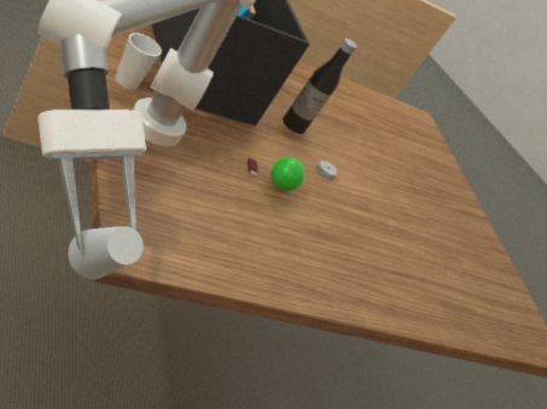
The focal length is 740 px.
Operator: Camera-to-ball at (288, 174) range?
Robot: approx. 1.43 metres
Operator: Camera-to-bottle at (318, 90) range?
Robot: approx. 1.61 metres
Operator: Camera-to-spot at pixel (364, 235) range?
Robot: approx. 1.52 metres
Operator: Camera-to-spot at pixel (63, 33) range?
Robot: approx. 0.97 metres
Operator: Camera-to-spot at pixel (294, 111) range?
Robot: approx. 1.65 metres
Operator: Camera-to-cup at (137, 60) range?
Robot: approx. 1.40 metres
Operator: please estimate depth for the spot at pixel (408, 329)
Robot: approx. 1.36 metres
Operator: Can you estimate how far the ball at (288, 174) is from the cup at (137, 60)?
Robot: approx. 0.36 metres
